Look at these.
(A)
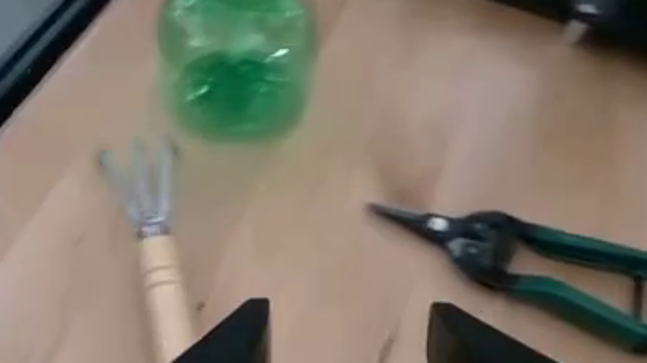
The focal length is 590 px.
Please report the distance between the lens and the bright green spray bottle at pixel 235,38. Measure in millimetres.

300

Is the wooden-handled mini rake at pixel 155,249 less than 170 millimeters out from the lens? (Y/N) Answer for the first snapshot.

N

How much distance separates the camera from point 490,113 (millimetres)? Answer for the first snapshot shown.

372

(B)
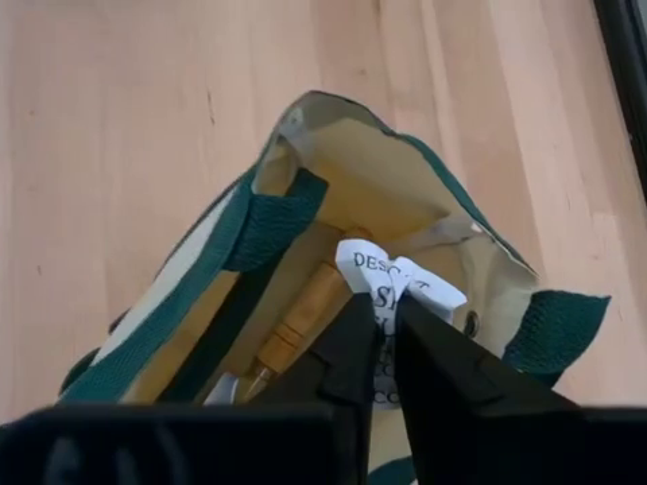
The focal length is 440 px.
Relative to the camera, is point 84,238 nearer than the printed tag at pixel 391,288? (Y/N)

N

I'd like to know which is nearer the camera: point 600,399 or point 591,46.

point 600,399

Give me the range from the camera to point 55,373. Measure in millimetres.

240

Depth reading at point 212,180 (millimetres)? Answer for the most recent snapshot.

273

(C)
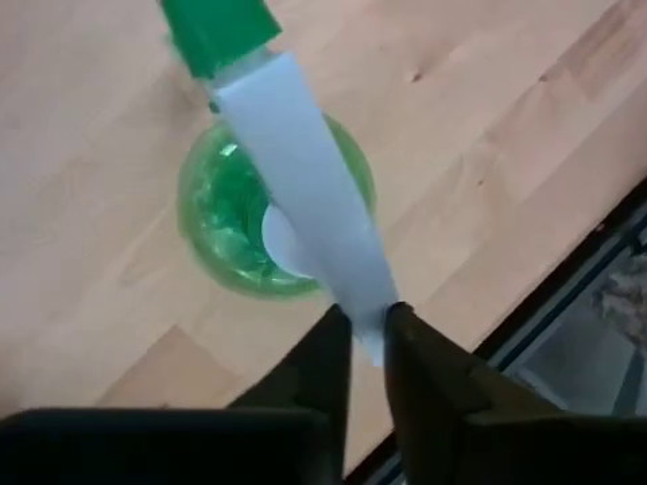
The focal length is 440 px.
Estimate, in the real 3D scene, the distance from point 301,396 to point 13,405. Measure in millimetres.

251

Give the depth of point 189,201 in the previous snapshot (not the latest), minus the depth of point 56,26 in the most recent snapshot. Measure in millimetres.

57

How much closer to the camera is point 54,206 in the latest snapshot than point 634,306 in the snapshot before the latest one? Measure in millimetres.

77

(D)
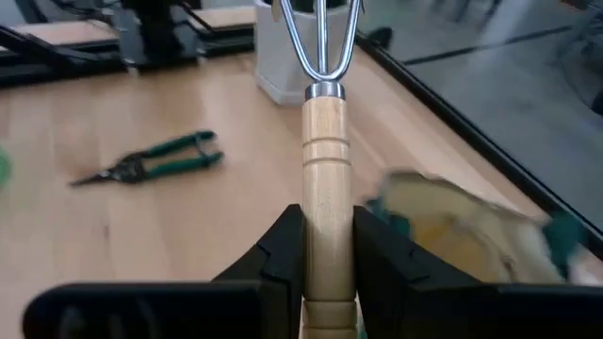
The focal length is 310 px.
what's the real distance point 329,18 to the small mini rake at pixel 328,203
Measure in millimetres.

337

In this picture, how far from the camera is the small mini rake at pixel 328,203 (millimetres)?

93

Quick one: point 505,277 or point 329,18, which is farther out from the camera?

point 329,18

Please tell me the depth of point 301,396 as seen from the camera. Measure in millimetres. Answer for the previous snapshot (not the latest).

60

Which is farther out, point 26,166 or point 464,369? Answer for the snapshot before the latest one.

point 26,166

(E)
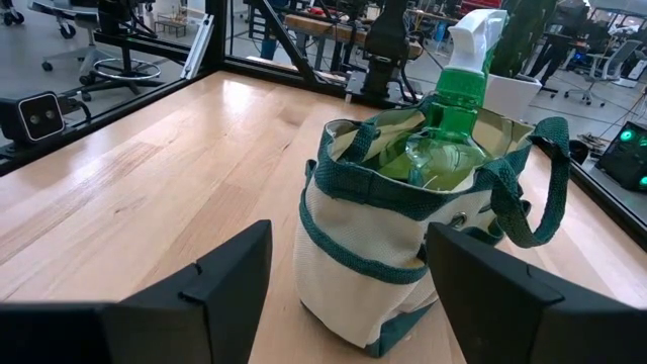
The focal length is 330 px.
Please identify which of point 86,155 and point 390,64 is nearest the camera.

point 86,155

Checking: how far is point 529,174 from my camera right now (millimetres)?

554

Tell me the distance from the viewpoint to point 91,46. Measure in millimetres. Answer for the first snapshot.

362

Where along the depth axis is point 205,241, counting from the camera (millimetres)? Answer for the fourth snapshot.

310

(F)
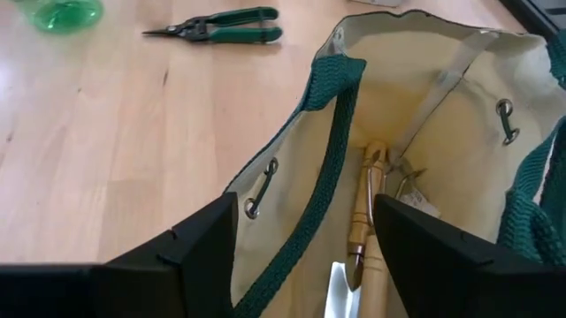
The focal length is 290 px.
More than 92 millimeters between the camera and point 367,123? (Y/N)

Y

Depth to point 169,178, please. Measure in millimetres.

255

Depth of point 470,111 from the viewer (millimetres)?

171

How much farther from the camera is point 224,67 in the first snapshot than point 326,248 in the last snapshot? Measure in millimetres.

92

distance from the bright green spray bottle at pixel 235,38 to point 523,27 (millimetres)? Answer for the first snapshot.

226

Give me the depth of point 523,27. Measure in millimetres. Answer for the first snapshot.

427

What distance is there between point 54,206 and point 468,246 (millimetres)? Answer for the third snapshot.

239

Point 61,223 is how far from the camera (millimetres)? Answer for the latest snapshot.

230

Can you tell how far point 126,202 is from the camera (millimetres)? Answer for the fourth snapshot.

329

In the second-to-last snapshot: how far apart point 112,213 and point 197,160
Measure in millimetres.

119

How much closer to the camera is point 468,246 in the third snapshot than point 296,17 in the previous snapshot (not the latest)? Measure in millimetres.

1540

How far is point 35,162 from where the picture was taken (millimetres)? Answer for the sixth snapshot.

256

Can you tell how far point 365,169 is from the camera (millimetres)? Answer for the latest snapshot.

229

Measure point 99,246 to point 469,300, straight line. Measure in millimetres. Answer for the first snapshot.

184

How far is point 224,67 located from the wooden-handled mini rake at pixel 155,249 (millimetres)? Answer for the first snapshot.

100

